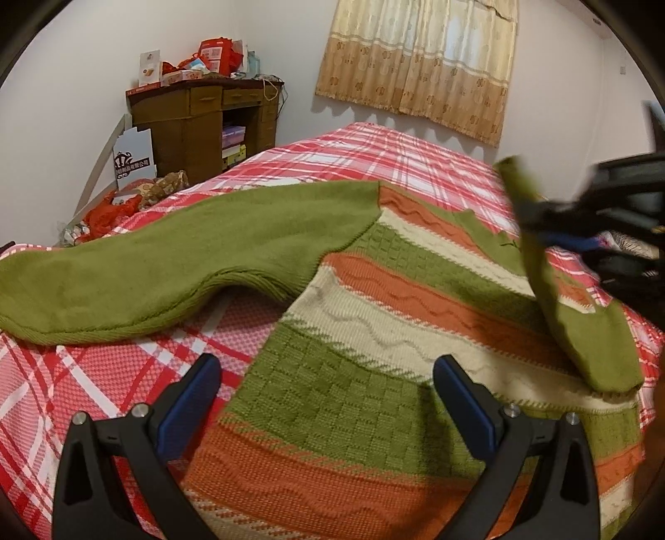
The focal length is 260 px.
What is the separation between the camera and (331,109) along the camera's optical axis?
173.0 cm

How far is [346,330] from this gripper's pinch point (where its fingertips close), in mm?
19

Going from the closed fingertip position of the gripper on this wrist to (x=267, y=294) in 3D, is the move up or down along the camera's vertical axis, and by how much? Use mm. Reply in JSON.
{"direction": "up", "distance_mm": 30}

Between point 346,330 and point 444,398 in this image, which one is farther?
point 346,330

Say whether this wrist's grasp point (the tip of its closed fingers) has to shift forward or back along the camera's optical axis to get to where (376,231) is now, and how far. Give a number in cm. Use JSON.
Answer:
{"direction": "forward", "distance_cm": 6.6}

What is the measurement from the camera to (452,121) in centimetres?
145.0

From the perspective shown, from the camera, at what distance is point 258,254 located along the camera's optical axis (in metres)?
0.136

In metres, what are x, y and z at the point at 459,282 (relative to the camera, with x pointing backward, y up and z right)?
(-0.179, 0.001, 0.105)

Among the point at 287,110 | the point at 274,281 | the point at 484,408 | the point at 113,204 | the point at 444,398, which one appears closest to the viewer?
the point at 484,408

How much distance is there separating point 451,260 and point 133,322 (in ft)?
0.766

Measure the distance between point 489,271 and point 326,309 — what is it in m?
0.179

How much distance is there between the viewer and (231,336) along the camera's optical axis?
11.8cm

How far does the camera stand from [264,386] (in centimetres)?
9.2

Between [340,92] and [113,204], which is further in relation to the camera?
[340,92]

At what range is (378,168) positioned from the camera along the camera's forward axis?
37.8 centimetres

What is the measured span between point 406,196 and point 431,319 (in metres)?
0.166

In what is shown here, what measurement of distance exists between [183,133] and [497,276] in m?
1.467

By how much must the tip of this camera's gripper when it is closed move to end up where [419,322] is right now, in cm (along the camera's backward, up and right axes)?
(-0.8, 1.2, 5.6)

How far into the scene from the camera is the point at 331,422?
0.299 ft

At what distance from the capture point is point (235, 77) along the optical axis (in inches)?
53.47

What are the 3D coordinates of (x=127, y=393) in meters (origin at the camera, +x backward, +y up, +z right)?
(-0.082, -0.051, -0.091)

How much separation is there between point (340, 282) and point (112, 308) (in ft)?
0.441

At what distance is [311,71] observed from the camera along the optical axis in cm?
154.3

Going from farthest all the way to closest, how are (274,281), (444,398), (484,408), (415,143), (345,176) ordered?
(415,143)
(345,176)
(274,281)
(444,398)
(484,408)

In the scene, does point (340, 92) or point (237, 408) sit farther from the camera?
point (340, 92)

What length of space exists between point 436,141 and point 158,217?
208.5cm

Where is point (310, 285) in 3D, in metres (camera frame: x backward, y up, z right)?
(-0.125, -0.001, -0.007)
